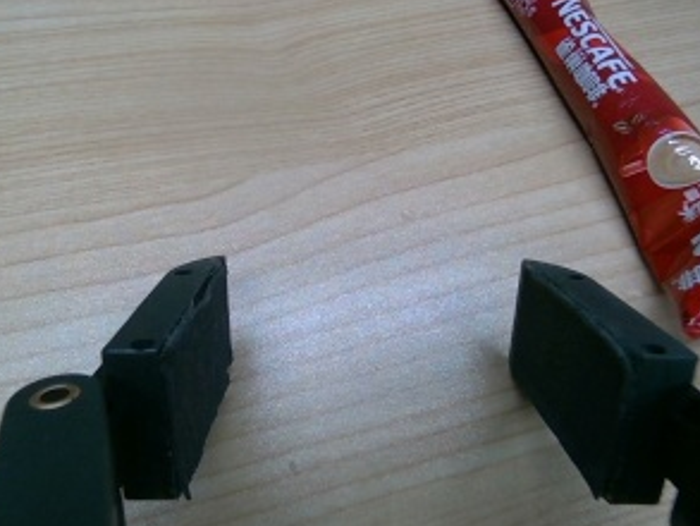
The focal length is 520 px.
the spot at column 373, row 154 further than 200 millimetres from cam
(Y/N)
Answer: N.
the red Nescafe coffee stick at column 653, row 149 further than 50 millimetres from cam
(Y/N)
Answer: Y.
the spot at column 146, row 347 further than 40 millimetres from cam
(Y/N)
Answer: Y.
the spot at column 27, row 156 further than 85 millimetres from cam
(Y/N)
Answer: Y.
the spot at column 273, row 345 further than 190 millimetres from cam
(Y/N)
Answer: N.
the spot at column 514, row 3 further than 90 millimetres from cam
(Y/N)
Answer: Y.
